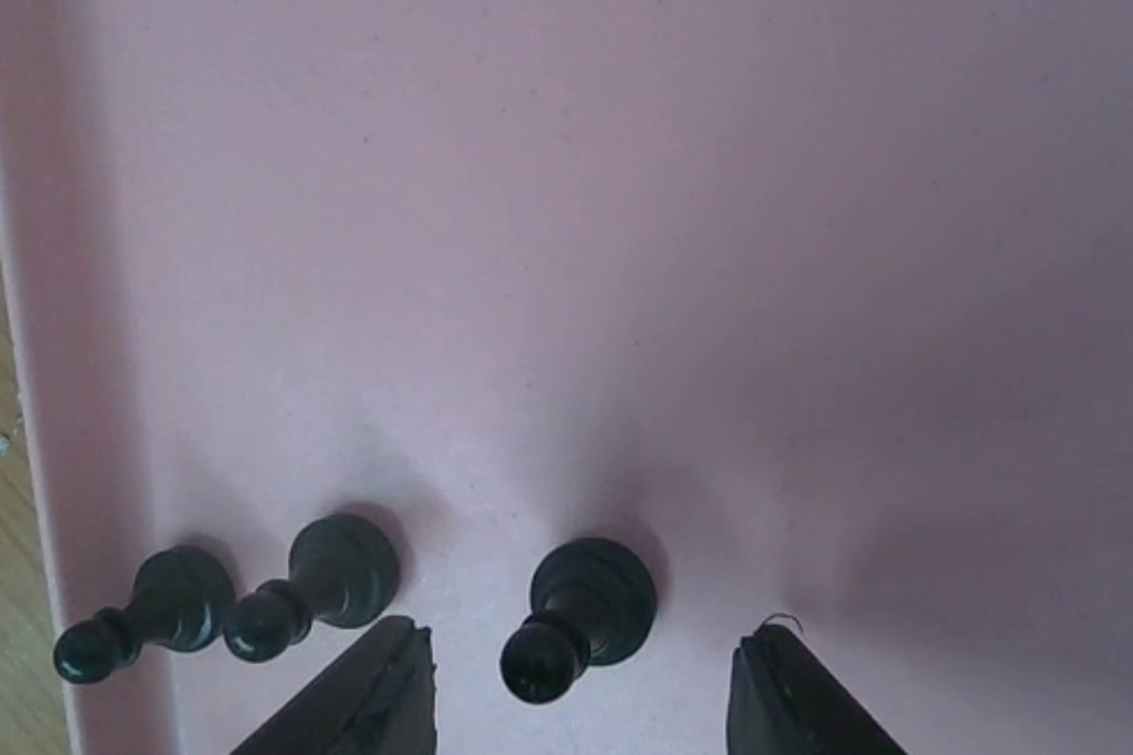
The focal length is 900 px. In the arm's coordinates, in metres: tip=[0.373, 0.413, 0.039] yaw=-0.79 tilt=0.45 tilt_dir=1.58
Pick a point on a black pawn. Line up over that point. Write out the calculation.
Black pawn: at (591, 595)
Where the gripper would land: (590, 670)
Error right in the picture ~ -0.004 m
Error up in the picture ~ 0.004 m
Picture right, in the arm's axes = (cos(yaw), sin(yaw)) = (cos(-0.79), sin(-0.79)) = (0.704, -0.710)
Picture up, in the arm's axes = (-sin(yaw), cos(yaw)) = (0.710, 0.704)
Move = error right * picture right + error up * picture up = -0.004 * (0.704, -0.710) + 0.004 * (0.710, 0.704) = (0.000, 0.006) m
New position = tip + move = (0.373, 0.413) + (0.000, 0.006) = (0.373, 0.419) m
Distance to move = sqrt(0.000**2 + 0.006**2) = 0.006 m
Lined up to begin with (within 0.02 m)? 0.006 < 0.02, so yes
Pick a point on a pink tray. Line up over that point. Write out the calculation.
Pink tray: at (719, 211)
Where the gripper would land: (590, 670)
Error right in the picture ~ 0.009 m
Error up in the picture ~ 0.049 m
Picture right, in the arm's axes = (cos(yaw), sin(yaw)) = (cos(-0.79), sin(-0.79)) = (0.704, -0.710)
Picture up, in the arm's axes = (-sin(yaw), cos(yaw)) = (0.710, 0.704)
Move = error right * picture right + error up * picture up = 0.009 * (0.704, -0.710) + 0.049 * (0.710, 0.704) = (0.041, 0.028) m
New position = tip + move = (0.373, 0.413) + (0.041, 0.028) = (0.414, 0.441) m
Distance to move = sqrt(0.041**2 + 0.028**2) = 0.050 m
Lined up to begin with (within 0.02 m)? 0.050 >= 0.02, so no
